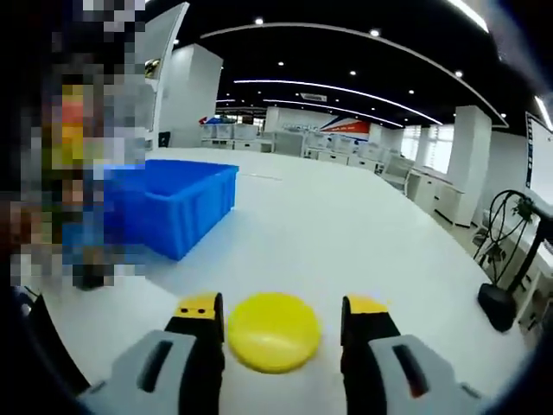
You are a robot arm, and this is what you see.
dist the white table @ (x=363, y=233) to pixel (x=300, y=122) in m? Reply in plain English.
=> I get 5.84 meters.
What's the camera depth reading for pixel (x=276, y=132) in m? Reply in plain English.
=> Somewhere near 2.28 meters.
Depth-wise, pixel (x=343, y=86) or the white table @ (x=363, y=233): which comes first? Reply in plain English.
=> The white table @ (x=363, y=233) is nearer.
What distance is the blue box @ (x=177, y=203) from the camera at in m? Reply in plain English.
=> It's about 0.14 meters away.
